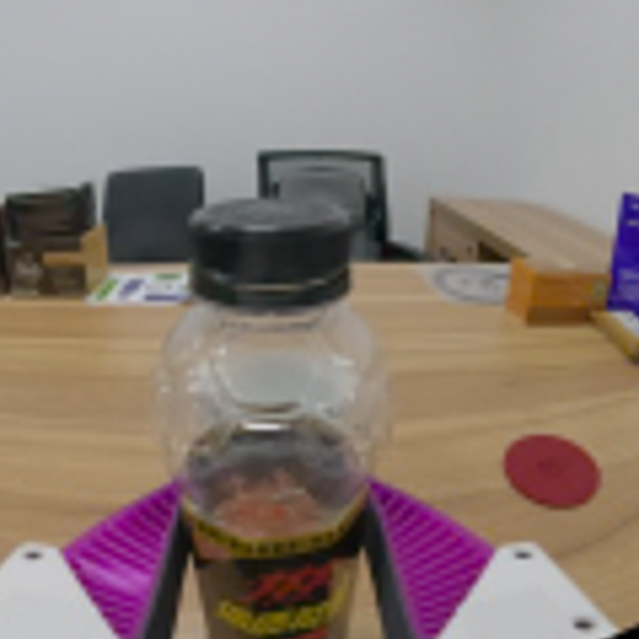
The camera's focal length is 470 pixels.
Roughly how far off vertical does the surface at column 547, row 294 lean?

1 deg

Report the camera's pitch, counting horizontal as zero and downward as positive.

24 deg

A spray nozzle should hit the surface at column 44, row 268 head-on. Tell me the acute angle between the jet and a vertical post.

90 deg

